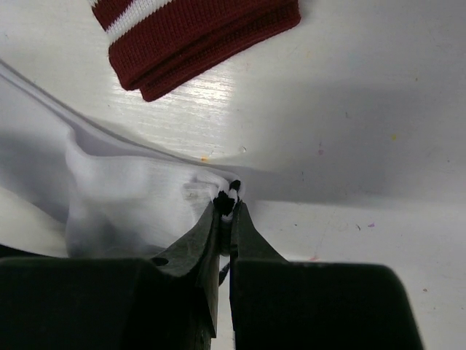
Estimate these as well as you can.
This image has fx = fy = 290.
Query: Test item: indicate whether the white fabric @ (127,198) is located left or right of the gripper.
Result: left
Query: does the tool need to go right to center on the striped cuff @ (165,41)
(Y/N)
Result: N.
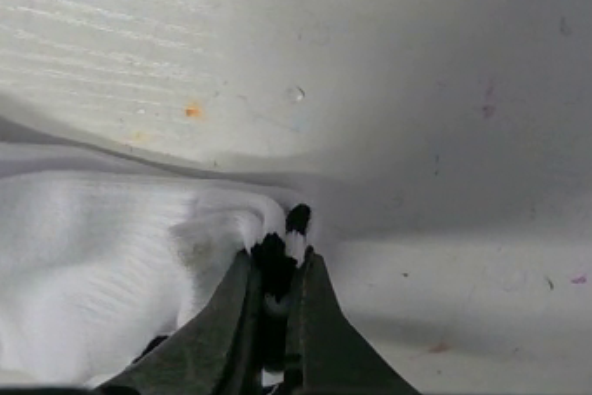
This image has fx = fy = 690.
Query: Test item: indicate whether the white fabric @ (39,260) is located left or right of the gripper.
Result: left
